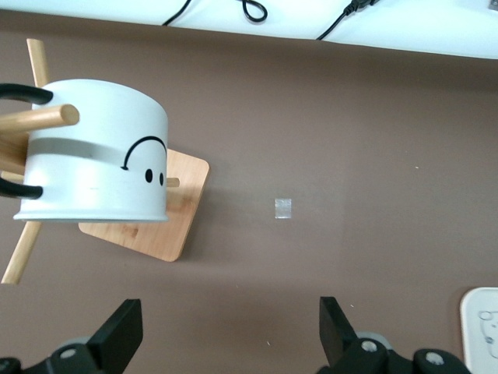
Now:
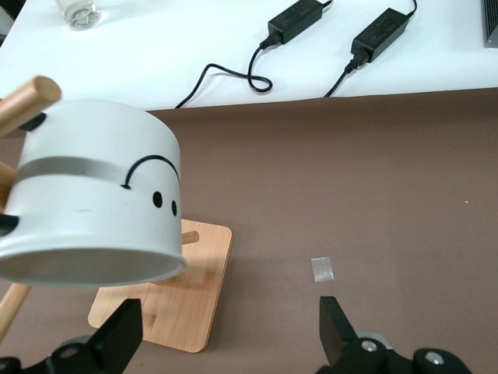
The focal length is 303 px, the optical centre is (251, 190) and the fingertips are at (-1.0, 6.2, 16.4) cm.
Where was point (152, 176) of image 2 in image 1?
[145, 156]
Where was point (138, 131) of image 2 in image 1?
[133, 115]
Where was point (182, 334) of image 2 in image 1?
[160, 246]
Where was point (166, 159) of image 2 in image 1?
[156, 138]
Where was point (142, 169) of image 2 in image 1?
[137, 151]
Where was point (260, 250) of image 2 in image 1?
[232, 184]
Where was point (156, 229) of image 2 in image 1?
[147, 200]
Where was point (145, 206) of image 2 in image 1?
[139, 183]
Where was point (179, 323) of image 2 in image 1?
[157, 238]
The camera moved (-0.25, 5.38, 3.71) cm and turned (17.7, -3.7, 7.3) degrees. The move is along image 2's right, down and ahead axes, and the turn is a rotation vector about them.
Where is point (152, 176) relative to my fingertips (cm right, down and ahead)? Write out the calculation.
Match in image 1: (145, 156)
Lens distortion: small
With the camera's turn undone = (145, 156) rotated by (-17.7, 3.7, -7.3) degrees = (167, 263)
Shift in y = 263 − 176 = 87 px
Pixels from centre = 263 − 190 = 73 px
Depth = (focal length × move down − pixels from centre × move ahead) / shift = (303 × 5.38 − 73 × 3.71) / 87 = (1630.14 − 270.83) / 87 = 1359.31 / 87 = 15.6 cm
Right of the camera = (x − centre x) × depth / focal length = (152 − 251) × 15.6 / 303 = -5.1 cm
Down from the camera = (y − centre y) × depth / focal length = (176 − 190) × 15.6 / 303 = -0.7 cm
Offset = (right, down, depth) − fingertips = (-5.1, -0.7, 15.6) − (-1.0, 6.2, 16.4) = (-4.1, -6.9, -0.8) cm
Would the fingertips close on that exact spot? no
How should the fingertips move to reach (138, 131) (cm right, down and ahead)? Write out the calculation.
Match in image 1: (133, 115)
Lens distortion: small
With the camera's turn undone = (133, 115) rotated by (-17.7, 3.7, -7.3) degrees = (155, 224)
Shift in y = 224 − 131 = 93 px
Pixels from centre = 224 − 190 = 34 px
Depth = (focal length × move down − pixels from centre × move ahead) / shift = (303 × 5.38 − 34 × 3.71) / 93 = (1630.14 − 126.14) / 93 = 1504 / 93 = 16.2 cm
Right of the camera = (x − centre x) × depth / focal length = (138 − 251) × 16.2 / 303 = -6.0 cm
Down from the camera = (y − centre y) × depth / focal length = (131 − 190) × 16.2 / 303 = -3.2 cm
Offset = (right, down, depth) − fingertips = (-6.0, -3.2, 16.2) − (-1.0, 6.2, 16.4) = (-5.0, -9.4, -0.2) cm
Would the fingertips close on that exact spot? no
